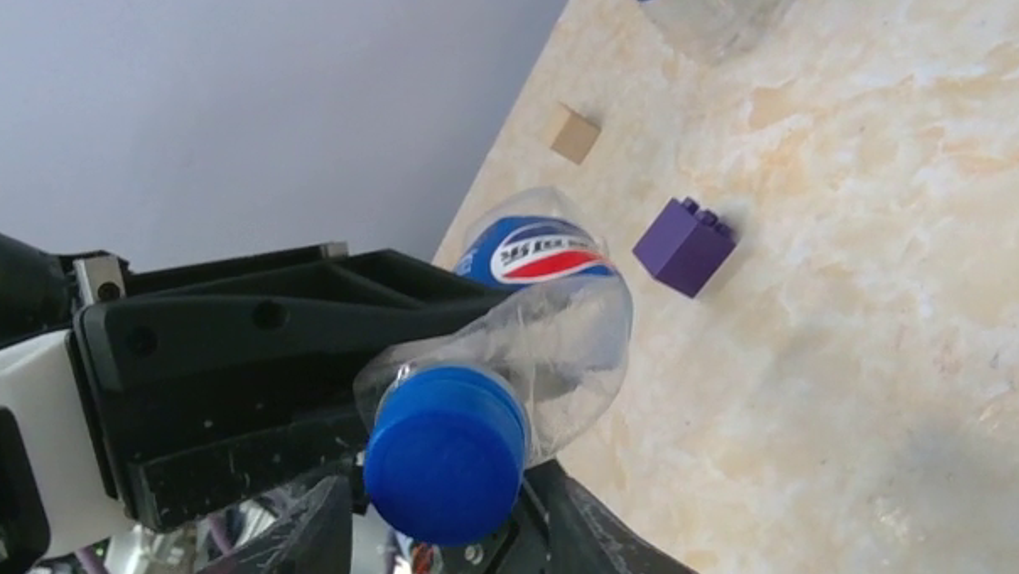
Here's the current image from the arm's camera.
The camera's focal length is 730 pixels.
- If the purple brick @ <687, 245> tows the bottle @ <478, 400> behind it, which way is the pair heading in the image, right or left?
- right
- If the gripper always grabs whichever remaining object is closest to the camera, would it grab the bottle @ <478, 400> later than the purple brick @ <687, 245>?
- no
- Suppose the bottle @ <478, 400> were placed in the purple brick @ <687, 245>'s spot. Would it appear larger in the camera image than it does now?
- no
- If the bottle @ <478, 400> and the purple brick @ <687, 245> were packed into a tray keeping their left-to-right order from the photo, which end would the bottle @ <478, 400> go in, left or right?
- left
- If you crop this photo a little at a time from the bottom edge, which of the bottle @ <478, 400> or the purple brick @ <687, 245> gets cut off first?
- the bottle
